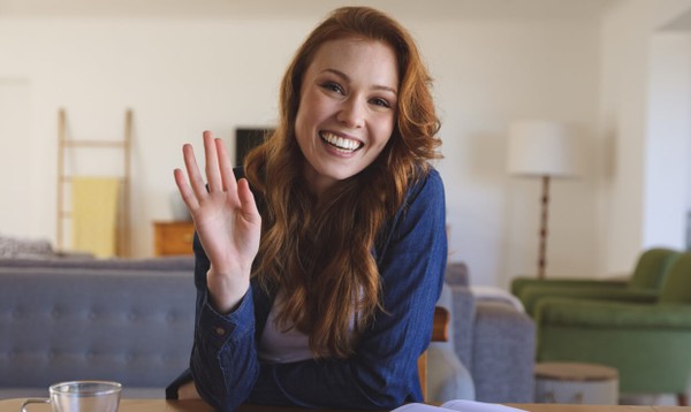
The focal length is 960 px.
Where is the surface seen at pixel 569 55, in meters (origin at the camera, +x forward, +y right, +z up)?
(8.14, 1.89, 1.27)

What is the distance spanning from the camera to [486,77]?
8180mm

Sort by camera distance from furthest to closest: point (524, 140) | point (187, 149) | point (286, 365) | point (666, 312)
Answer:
point (524, 140) → point (666, 312) → point (286, 365) → point (187, 149)

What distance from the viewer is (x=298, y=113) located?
1.46 meters

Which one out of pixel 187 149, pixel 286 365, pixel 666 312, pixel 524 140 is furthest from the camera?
pixel 524 140

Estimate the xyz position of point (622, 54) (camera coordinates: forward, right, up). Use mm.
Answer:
(7391, 2127, 1163)

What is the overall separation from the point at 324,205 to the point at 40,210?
7.47m

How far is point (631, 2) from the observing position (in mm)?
7109

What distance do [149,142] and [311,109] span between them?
7065mm

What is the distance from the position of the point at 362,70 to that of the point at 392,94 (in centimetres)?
6

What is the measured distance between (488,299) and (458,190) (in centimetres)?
392

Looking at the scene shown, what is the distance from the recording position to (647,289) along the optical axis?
5605 mm

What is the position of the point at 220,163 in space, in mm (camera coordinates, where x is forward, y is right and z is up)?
(1153, -150, 50)

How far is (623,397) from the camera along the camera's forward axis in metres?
4.66

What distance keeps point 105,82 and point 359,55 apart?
727 centimetres

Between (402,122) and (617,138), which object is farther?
(617,138)

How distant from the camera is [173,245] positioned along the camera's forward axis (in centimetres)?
792

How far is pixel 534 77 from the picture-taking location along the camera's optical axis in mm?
8156

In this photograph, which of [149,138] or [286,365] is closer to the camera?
[286,365]

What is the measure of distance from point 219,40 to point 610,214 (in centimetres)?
358

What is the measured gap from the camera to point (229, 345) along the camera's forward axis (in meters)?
1.27

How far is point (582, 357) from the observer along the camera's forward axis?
14.4 feet

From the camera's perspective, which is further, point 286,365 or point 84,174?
point 84,174
